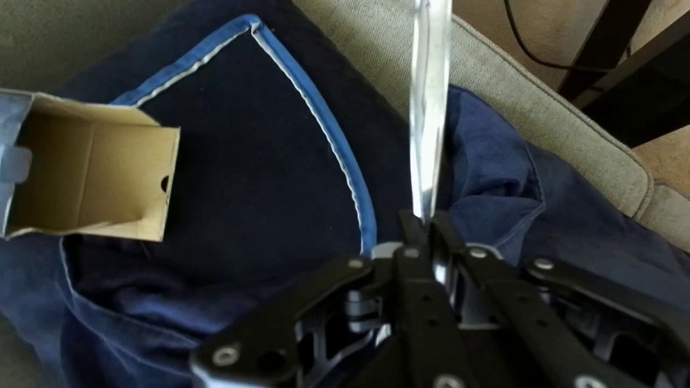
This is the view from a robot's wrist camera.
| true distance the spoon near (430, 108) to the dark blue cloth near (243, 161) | 19.9 centimeters |
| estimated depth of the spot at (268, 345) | 8.7 centimeters |
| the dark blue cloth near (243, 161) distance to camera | 31.8 centimeters |
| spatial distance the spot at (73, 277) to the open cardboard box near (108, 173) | 7.7 centimeters |
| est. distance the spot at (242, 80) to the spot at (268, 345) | 30.3 centimeters |
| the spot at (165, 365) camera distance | 26.1 centimeters |
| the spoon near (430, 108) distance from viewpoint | 15.7 centimeters |
